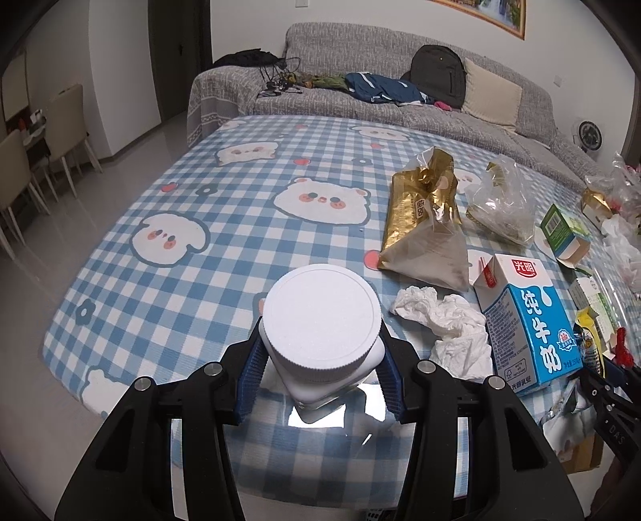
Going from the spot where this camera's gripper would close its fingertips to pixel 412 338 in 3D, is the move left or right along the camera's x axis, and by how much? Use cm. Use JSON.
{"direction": "right", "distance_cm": 6.6}

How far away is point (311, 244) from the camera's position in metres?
0.216

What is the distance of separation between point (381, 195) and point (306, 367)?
0.814ft

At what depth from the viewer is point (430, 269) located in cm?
16.5

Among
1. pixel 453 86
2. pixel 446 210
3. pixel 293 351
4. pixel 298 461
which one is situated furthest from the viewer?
pixel 453 86

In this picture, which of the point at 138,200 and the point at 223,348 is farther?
the point at 138,200

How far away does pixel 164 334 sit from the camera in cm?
15.1

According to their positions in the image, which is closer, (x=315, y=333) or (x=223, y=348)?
(x=315, y=333)

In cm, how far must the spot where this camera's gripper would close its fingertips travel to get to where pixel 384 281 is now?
8.3

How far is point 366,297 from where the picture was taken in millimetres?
77

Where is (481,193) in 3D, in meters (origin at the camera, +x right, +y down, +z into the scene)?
(0.171, -0.073, 0.210)

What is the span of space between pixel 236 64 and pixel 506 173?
119.5cm

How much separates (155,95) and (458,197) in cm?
304.7

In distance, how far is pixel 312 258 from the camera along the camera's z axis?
8.07 inches

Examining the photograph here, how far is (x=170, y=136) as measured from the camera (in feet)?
6.695

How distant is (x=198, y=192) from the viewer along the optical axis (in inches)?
10.69

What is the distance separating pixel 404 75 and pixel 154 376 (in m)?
1.595

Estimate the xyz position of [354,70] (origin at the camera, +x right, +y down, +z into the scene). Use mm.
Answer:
(206, -1104, 1088)

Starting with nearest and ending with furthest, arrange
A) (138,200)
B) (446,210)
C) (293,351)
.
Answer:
(293,351) < (446,210) < (138,200)

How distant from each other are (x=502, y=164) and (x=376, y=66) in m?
1.338

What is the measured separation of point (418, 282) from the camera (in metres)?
0.192

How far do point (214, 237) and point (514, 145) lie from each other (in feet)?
4.205

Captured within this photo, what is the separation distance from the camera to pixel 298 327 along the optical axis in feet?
0.231

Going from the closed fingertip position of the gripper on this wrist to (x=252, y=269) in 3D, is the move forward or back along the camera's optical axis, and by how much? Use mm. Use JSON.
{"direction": "forward", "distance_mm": 64}

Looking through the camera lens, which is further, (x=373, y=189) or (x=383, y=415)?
(x=373, y=189)

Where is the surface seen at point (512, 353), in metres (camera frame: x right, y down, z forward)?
(0.134, 0.062, 0.123)

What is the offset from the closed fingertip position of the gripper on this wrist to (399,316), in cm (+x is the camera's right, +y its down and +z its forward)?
(6.0, 0.4, 4.0)
